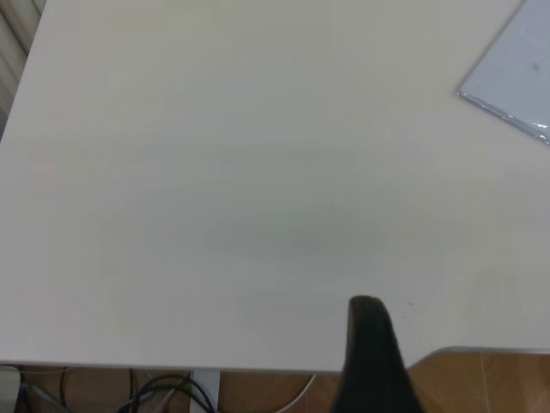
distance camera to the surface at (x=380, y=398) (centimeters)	8.5
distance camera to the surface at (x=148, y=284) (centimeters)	46.7
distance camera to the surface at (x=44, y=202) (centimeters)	50.2
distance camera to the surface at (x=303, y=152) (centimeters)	53.0
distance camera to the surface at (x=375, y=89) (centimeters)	56.5
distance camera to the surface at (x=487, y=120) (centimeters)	54.8
